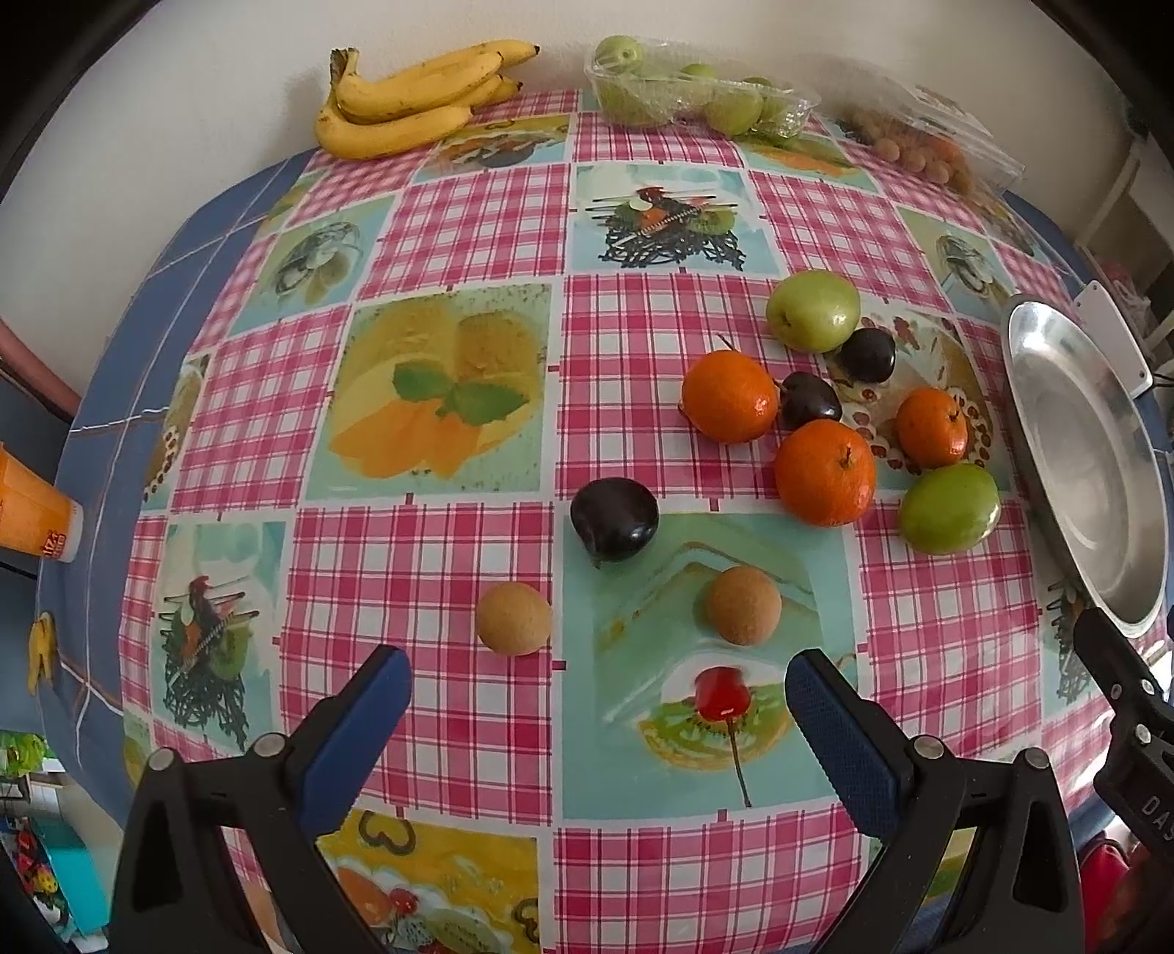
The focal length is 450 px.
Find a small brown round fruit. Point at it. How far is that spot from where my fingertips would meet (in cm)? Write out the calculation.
Where the fingertips would meet: at (594, 634), depth ≈ 13.1 cm
Small brown round fruit: at (743, 604), depth ≈ 14.1 cm
Ahead = object depth - fingertip depth = 14.1 - 13.1 = 1.0 cm
Right of the fingertips ≈ 4.9 cm
Down from the fingertips ≈ -0.6 cm
Straight-line distance = √(ahead² + right² + down²) = √(1.0² + 4.9² + (-0.6)²) = 5.0 cm
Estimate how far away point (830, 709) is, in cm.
8.0
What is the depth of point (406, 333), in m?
0.207
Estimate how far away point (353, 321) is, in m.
0.213
